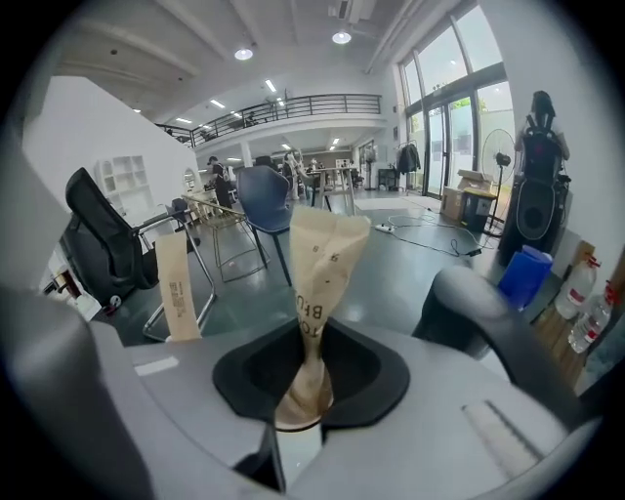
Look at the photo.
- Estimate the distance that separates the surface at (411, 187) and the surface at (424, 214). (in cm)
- 264.9cm
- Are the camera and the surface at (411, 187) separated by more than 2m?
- Yes
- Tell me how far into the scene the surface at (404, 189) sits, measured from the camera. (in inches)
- 167.1in
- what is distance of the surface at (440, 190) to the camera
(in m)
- 2.878m
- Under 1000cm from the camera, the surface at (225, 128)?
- Yes
